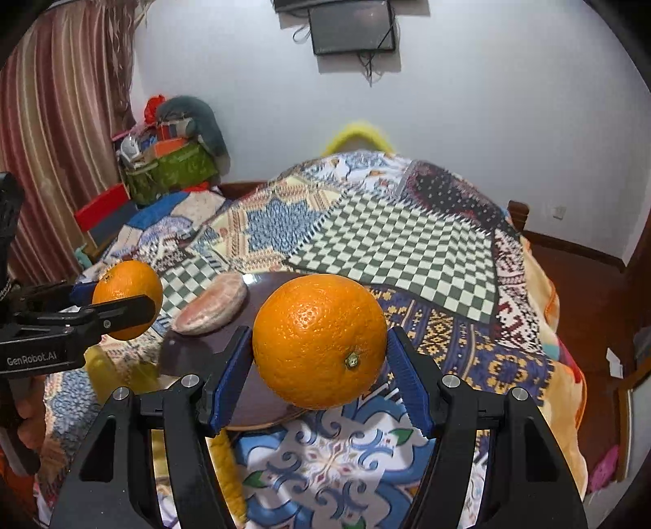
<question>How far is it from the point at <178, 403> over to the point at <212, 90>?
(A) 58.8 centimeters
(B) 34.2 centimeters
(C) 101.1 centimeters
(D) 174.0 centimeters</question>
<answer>(D)</answer>
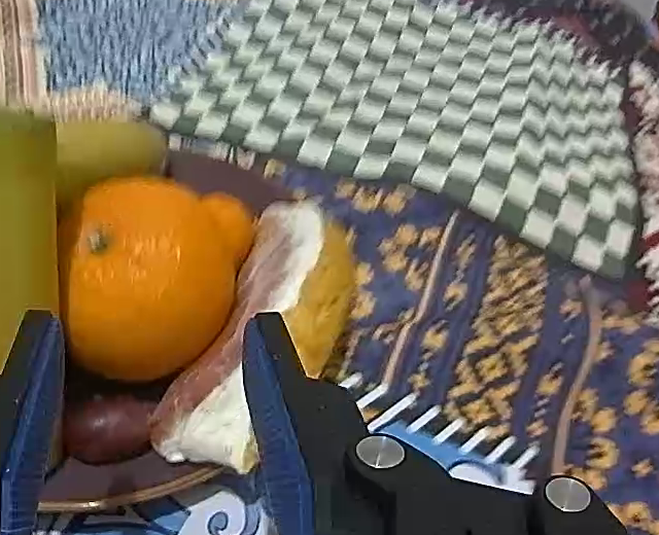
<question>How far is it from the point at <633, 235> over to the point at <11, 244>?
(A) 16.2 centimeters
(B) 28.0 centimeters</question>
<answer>(B)</answer>
